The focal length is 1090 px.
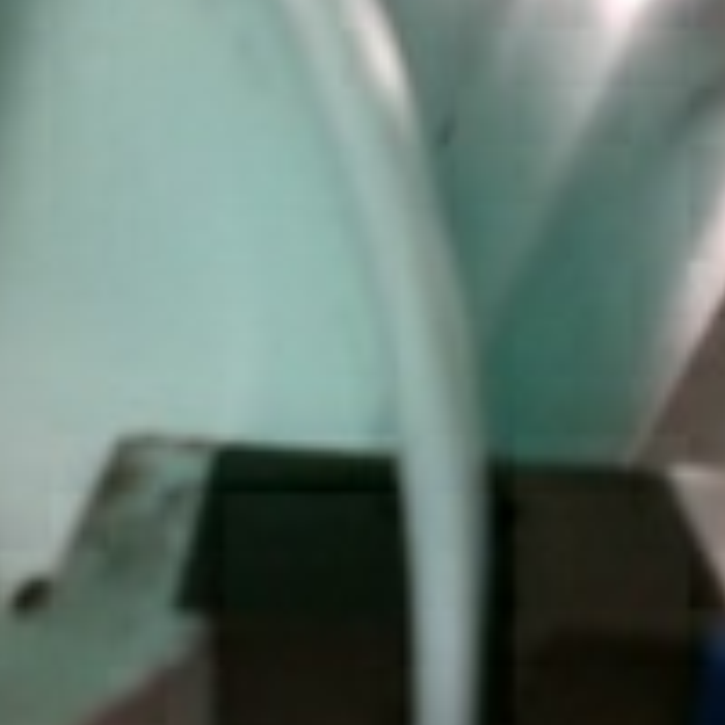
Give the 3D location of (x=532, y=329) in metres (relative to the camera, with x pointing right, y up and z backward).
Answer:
(0.013, 0.003, -0.084)

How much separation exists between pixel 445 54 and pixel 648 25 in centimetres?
1.6

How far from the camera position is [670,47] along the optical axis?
0.252 feet

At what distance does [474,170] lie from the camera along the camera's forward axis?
0.086 meters

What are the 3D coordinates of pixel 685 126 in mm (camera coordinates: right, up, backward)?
(22, 16, -76)

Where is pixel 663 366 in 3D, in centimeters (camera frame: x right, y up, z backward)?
(2.1, 0.0, -7.7)

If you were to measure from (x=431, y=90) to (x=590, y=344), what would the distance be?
24 millimetres

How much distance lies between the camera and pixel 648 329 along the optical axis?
7.7 cm

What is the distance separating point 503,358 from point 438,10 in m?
0.027

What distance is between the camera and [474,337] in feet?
0.288

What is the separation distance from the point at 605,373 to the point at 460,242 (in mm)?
16

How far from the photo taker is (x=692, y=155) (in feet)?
0.249

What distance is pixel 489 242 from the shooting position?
8.6 cm

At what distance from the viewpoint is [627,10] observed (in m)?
0.079

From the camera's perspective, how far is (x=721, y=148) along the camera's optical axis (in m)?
0.075

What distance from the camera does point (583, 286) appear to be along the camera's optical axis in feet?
0.266
